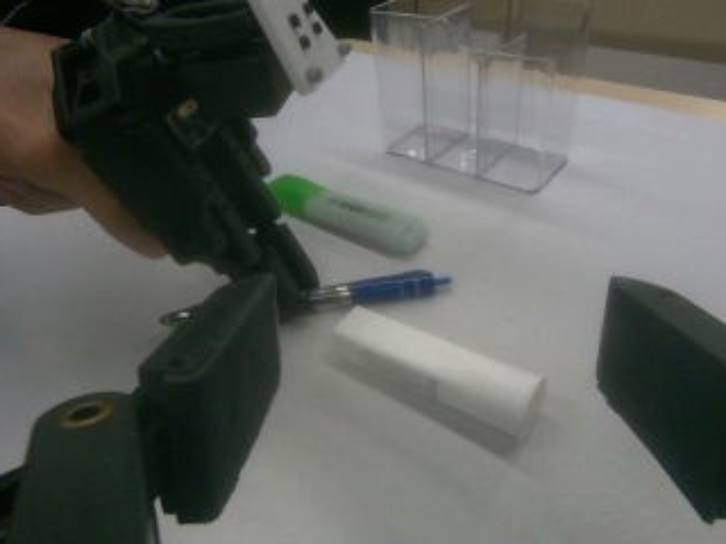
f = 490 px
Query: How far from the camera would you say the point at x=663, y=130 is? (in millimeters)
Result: That's 365 millimeters.
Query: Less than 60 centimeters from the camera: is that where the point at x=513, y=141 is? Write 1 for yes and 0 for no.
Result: 1
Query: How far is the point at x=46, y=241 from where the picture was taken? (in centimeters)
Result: The camera is 33.5 centimeters from the point at x=46, y=241.
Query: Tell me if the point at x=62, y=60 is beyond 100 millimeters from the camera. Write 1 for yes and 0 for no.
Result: 1
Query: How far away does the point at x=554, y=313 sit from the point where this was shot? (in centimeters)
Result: Estimated at 23.6 centimeters.
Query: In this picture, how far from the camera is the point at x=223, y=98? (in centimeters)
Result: About 17.4 centimeters.
